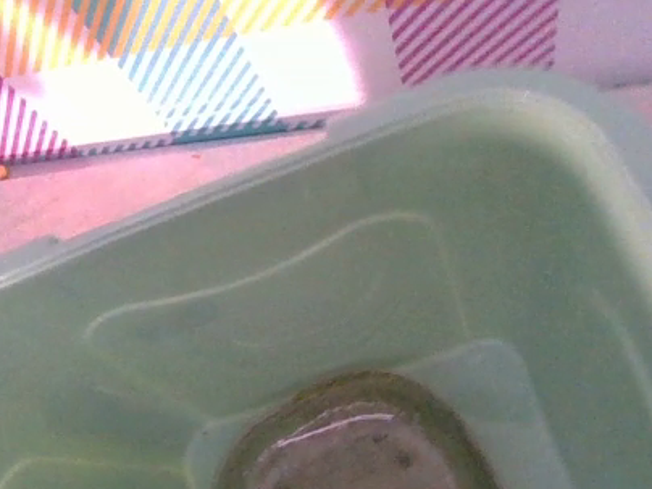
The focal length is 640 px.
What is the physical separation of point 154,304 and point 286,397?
0.132 meters

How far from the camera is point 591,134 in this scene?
17.5 cm

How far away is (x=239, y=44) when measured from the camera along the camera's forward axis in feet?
1.275

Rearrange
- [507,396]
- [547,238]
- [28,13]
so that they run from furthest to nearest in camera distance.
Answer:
[28,13] > [507,396] > [547,238]

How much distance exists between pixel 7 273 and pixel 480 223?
167 mm

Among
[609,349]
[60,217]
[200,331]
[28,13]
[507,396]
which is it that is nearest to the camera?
[609,349]

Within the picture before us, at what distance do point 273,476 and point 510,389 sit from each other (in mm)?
135

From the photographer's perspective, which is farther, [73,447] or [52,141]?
[52,141]

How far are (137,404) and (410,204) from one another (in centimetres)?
17.3

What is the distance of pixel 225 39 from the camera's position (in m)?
0.385

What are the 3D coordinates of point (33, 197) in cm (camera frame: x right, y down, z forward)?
(-22.9, -3.7, 48.1)

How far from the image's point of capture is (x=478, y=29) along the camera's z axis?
370 mm

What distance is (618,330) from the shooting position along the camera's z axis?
196 mm

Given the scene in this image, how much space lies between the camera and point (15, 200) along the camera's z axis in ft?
1.592

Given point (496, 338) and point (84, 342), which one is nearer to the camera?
point (84, 342)

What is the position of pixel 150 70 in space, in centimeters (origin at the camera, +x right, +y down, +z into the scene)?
(-11.4, -11.3, 41.3)

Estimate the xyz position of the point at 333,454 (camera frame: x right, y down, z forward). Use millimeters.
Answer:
(4, 114, 339)

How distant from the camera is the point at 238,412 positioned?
0.354 meters

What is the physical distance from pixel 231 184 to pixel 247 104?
25.6 centimetres

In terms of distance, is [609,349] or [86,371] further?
[86,371]

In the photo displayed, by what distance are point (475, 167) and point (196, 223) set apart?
9.0 centimetres

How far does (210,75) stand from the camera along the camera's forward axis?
41.3cm

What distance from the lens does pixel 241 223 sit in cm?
20.8
